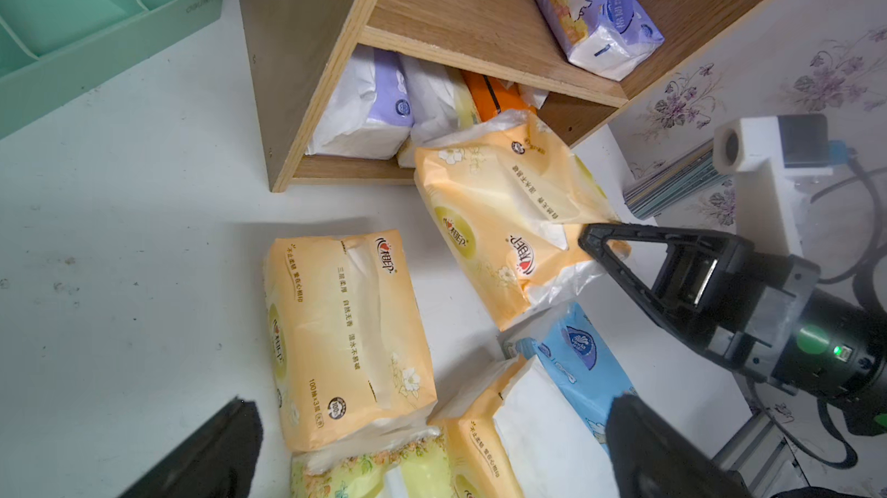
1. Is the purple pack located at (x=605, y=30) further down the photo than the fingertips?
No.
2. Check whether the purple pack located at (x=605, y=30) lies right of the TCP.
Yes.
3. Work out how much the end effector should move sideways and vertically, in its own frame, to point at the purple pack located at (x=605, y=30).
14.0 cm right and 7.1 cm up.
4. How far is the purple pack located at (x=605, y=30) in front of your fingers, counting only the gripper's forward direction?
27.1 cm.
